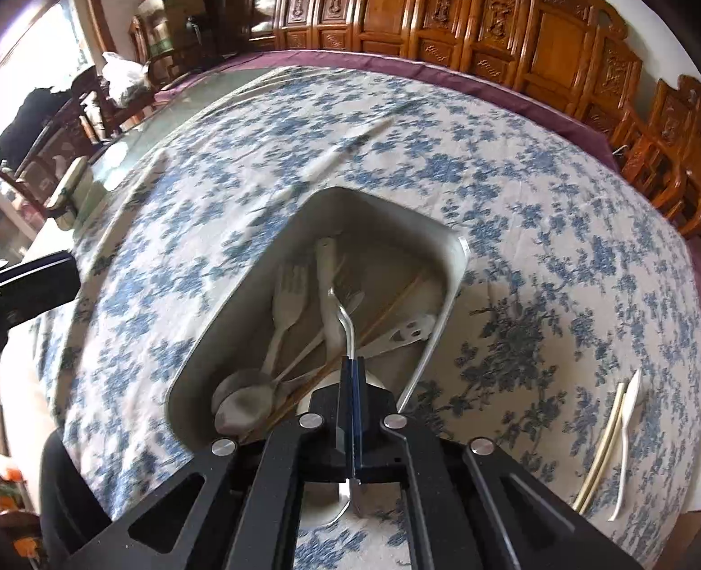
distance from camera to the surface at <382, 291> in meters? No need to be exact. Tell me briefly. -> 0.22m from the camera.
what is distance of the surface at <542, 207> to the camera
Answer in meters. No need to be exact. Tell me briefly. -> Maybe 0.27m.
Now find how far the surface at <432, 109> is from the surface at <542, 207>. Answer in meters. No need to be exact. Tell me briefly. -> About 0.24m.
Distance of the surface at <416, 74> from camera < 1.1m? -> Yes.
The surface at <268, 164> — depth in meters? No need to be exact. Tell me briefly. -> 0.31m or so.
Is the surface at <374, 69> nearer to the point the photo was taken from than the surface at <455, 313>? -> No.
